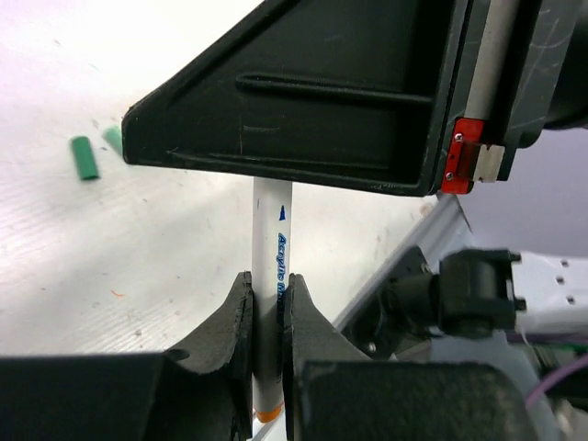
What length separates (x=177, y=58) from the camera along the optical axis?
33.3 cm

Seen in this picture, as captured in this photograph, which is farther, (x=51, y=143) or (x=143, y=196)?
(x=143, y=196)

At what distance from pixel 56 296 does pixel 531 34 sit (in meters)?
0.273

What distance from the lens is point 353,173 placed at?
9.5 centimetres

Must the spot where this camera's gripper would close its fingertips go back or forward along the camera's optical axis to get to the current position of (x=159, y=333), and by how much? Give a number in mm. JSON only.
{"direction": "forward", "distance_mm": 119}

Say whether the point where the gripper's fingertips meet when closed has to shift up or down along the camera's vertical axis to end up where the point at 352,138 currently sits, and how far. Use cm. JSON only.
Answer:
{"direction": "up", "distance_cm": 4.7}

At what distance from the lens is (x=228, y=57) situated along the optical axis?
88 millimetres

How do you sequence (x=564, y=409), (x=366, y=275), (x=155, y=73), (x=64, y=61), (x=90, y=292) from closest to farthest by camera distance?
(x=90, y=292), (x=64, y=61), (x=155, y=73), (x=366, y=275), (x=564, y=409)

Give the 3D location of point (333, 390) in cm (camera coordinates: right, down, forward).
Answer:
(0.3, 1.6, 3.5)

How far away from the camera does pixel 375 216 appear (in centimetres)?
49.1

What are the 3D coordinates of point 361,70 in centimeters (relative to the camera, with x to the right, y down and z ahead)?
(1.6, -3.9, 9.1)

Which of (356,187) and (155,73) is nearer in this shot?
(356,187)

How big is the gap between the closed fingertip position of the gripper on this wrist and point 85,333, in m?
0.168

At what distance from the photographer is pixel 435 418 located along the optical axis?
0.031 metres

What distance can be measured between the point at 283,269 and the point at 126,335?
19.1cm

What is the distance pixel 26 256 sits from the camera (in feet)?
0.734

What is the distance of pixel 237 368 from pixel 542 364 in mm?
928

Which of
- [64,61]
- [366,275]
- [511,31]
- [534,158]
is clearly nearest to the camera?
[511,31]

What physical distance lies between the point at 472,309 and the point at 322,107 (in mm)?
314

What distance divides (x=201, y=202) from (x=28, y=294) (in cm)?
14.1

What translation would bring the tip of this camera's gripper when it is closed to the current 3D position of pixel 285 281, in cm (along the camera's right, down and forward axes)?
(0.3, -0.5, -3.0)

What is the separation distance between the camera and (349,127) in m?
0.095

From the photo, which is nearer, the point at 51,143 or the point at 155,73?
the point at 51,143

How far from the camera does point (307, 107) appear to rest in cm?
9.3

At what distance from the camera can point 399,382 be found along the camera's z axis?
0.107ft

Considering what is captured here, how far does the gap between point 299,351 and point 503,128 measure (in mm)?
71

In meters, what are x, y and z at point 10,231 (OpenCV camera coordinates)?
(-0.181, 0.005, 0.221)
